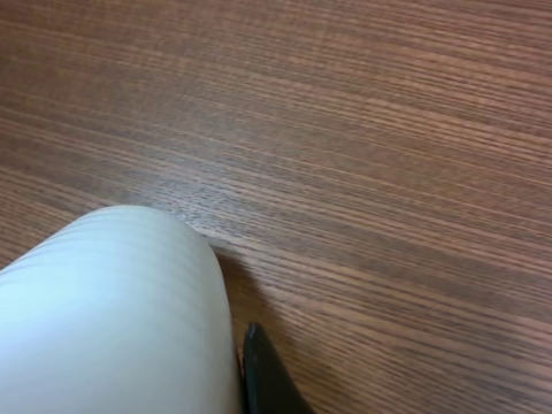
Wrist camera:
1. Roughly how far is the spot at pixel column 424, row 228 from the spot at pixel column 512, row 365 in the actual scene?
about 2.1 in
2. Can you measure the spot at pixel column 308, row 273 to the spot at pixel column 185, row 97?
about 3.7 in
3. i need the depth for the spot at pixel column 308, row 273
about 5.7 in
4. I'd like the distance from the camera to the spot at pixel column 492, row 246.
about 5.8 in
